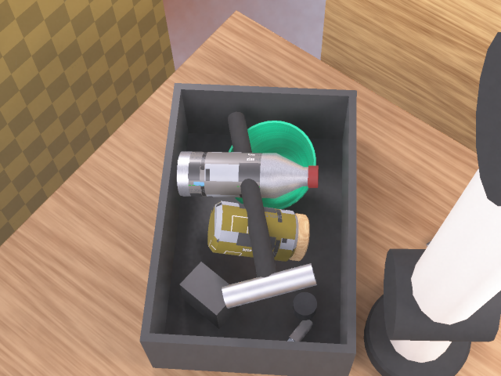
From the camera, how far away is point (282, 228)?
100.5cm

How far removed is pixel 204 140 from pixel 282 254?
11.03 inches

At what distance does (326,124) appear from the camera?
1175 millimetres

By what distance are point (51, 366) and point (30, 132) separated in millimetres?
492

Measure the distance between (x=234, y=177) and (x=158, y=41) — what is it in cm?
63.5

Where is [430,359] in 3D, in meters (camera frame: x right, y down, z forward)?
(0.231, 0.221, 1.009)

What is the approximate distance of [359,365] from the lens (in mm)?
1048

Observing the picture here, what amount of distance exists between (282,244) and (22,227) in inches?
16.00

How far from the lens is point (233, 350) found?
3.137ft

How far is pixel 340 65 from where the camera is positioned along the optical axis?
1.832 metres

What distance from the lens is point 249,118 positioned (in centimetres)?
117.5

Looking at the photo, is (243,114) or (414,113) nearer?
(243,114)

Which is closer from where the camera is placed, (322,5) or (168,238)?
(168,238)

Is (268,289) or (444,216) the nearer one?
(268,289)

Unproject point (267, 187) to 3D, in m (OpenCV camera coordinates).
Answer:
(0.022, -0.001, 1.034)

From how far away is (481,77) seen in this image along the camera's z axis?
0.512 m

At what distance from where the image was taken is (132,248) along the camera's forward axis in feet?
3.726
